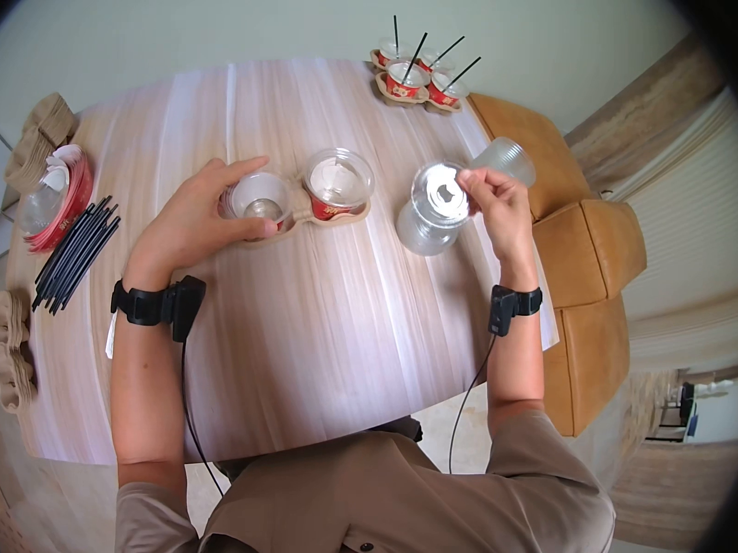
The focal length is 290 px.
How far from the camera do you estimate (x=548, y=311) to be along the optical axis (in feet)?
1.805

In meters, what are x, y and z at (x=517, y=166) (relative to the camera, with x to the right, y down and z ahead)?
(0.266, -0.195, 0.428)

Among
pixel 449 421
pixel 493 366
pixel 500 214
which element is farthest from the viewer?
pixel 449 421

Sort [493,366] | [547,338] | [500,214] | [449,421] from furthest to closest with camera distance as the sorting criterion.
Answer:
[449,421] > [547,338] > [493,366] > [500,214]

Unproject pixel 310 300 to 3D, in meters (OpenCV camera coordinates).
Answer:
(-0.086, 0.034, 0.409)

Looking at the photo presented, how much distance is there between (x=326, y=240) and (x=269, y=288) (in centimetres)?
11.5

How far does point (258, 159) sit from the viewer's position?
313mm

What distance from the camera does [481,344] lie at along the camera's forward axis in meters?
0.472

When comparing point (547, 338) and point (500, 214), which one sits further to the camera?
point (547, 338)

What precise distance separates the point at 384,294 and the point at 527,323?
22.5 centimetres

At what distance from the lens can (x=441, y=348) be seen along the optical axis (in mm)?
448

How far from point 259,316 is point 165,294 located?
6.23 inches

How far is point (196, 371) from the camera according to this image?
0.324 metres

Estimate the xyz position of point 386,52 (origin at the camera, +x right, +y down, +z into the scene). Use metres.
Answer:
(0.055, -0.530, 0.516)

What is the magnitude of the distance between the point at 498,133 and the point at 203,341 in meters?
1.574

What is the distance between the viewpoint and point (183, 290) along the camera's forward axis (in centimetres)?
23.7

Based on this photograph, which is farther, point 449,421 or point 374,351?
point 449,421

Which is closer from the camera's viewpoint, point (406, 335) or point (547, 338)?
point (406, 335)

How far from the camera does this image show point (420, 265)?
0.476 m

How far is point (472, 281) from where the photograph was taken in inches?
19.63

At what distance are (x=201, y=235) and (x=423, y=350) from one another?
0.354 m

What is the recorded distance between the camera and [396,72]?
0.491m

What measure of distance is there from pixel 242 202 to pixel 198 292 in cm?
14.9
